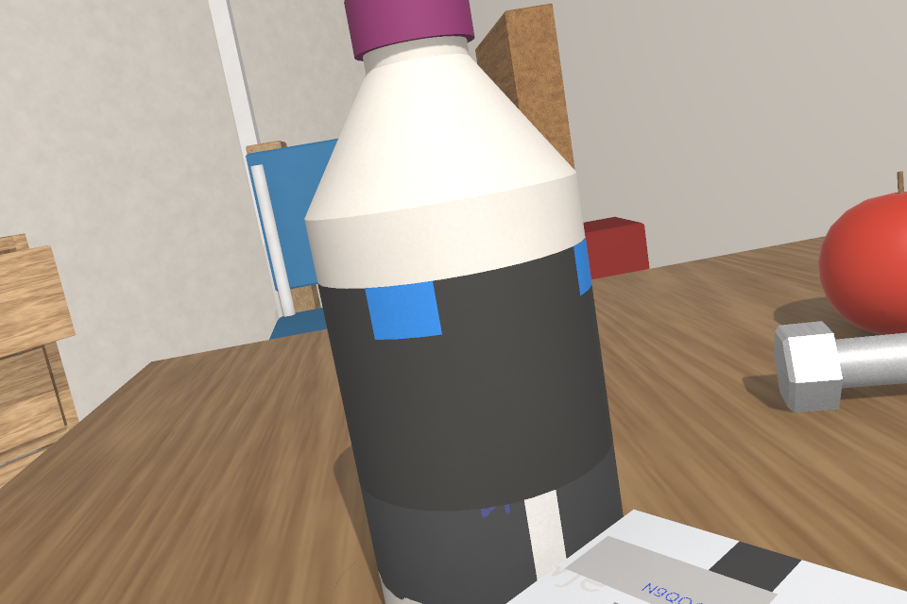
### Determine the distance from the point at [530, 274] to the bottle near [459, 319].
1.9 centimetres.

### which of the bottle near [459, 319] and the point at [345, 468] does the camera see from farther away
The point at [345, 468].

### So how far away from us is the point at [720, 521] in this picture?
22.4 centimetres.

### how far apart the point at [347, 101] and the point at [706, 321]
325.2 centimetres.

